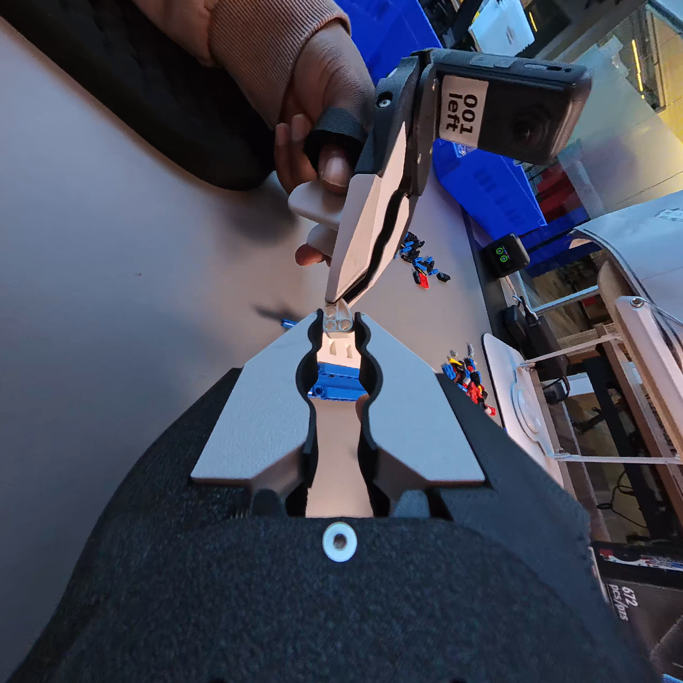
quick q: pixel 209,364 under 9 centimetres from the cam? Nope.
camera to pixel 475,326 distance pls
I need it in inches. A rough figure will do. ~17 inches.
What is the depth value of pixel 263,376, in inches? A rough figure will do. ~4 inches.
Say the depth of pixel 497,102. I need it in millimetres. ~169 millimetres.
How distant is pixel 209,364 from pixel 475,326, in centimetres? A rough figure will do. ~39 centimetres.
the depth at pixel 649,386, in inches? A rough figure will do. ~12 inches.
